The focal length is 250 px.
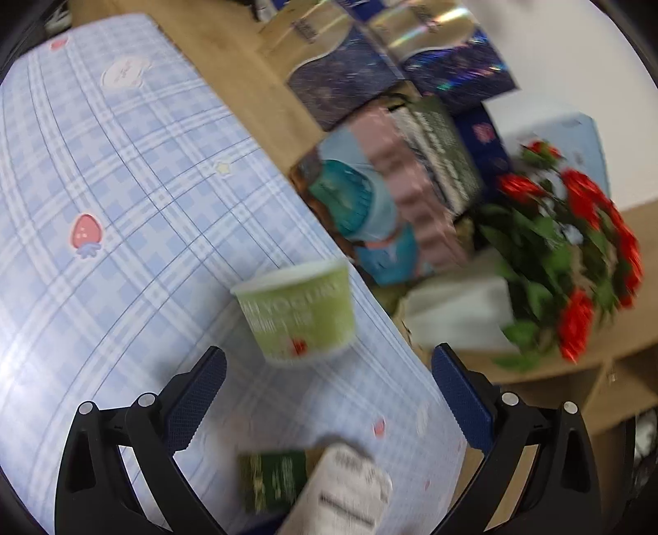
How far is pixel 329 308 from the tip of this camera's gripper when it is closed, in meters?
0.022

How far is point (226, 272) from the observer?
18.5 cm

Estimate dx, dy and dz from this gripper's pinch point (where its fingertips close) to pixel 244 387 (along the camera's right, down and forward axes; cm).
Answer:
(-6.3, 5.2, 4.1)

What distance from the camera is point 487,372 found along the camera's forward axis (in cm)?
35.4

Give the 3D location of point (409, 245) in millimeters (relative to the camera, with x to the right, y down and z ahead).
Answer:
(92, -31, 270)

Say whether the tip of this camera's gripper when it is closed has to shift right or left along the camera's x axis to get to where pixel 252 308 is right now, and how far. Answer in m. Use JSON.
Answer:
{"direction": "left", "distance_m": 0.043}

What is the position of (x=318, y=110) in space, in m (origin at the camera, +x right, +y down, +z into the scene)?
(-0.014, -0.265, 0.352)

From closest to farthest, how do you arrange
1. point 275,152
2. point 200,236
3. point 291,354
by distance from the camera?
point 291,354 → point 200,236 → point 275,152

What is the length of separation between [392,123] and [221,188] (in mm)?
167

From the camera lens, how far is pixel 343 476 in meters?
0.165

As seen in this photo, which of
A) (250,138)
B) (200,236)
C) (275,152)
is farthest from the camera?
(275,152)

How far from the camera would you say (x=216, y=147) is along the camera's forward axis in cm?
19.7

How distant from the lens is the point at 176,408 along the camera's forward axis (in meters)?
0.062

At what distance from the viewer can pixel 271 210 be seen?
0.756 ft

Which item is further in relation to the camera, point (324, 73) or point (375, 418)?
point (324, 73)

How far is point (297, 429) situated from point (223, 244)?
0.559 ft

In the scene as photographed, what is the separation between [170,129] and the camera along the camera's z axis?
0.163 meters

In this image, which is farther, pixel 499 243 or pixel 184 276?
pixel 499 243

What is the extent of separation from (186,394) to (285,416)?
0.145 m

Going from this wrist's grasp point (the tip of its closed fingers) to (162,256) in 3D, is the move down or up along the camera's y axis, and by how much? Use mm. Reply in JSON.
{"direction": "up", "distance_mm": 47}

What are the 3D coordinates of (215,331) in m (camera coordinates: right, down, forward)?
(-0.081, 0.042, 0.167)

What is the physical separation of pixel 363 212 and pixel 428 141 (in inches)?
6.38

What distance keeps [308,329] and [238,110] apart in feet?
0.937

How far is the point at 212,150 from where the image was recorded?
19.3 cm

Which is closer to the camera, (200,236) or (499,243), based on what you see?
(200,236)

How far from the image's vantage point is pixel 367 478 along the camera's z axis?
0.176 meters

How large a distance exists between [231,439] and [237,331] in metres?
0.086
